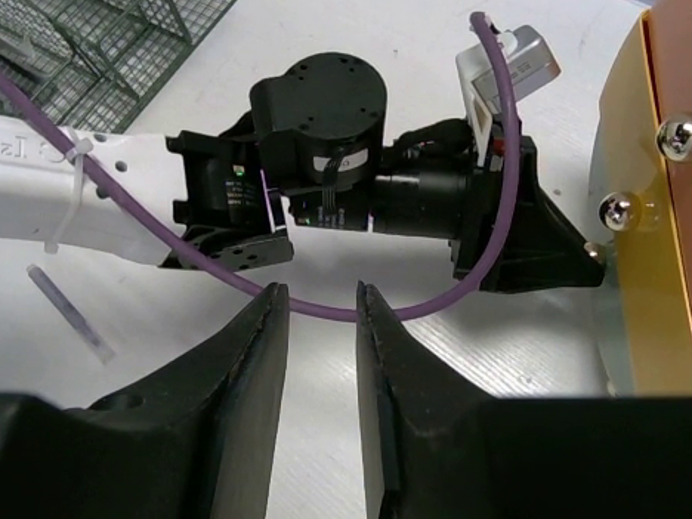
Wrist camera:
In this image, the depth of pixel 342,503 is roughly 41.1 cm.
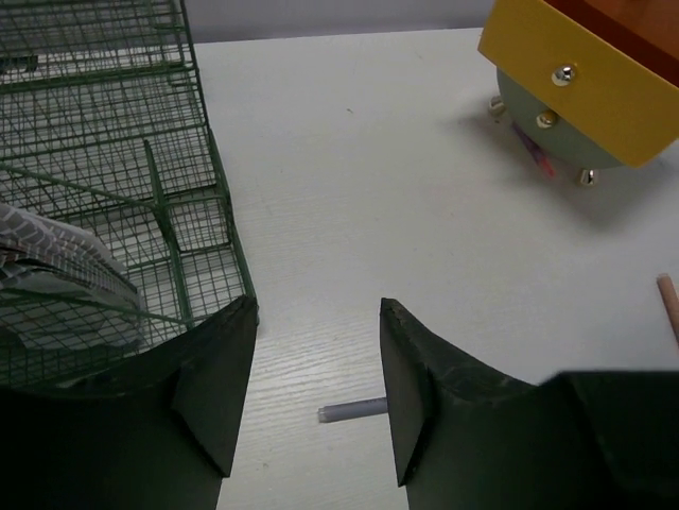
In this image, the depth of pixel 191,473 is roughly 8.3 cm.
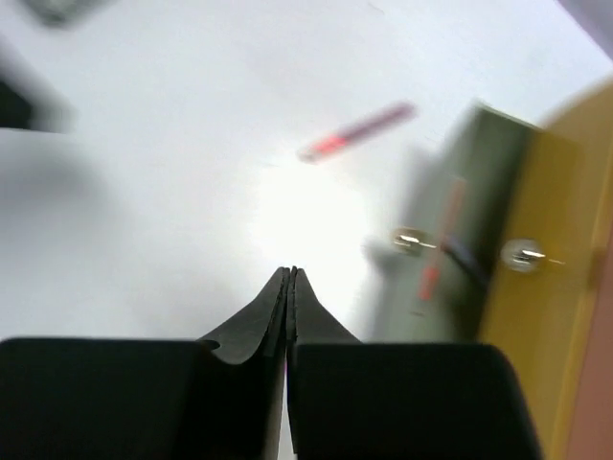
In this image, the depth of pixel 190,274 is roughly 33.5 cm.
